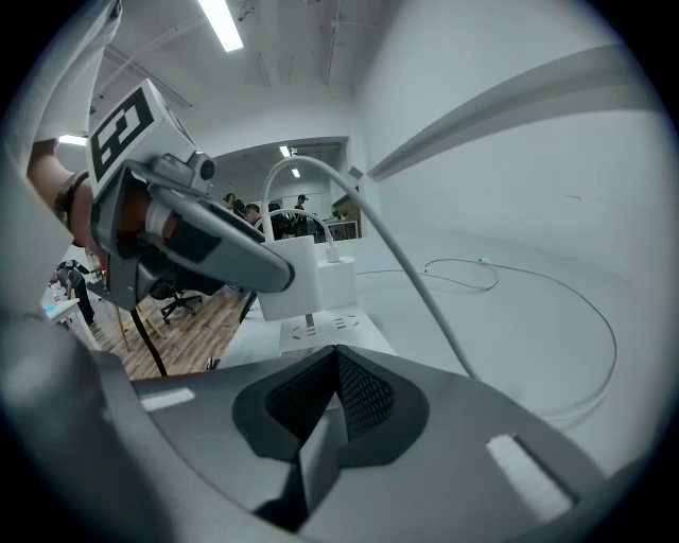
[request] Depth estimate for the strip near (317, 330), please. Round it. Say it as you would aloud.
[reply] Six inches.
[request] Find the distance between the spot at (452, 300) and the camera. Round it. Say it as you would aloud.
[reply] Eight inches.
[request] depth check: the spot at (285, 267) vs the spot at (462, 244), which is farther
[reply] The spot at (462, 244).
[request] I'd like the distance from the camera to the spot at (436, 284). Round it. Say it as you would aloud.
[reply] Ten inches.
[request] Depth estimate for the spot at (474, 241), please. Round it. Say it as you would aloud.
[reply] Twenty-two inches.
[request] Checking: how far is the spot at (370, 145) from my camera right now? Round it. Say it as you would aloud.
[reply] Seventy-three inches.
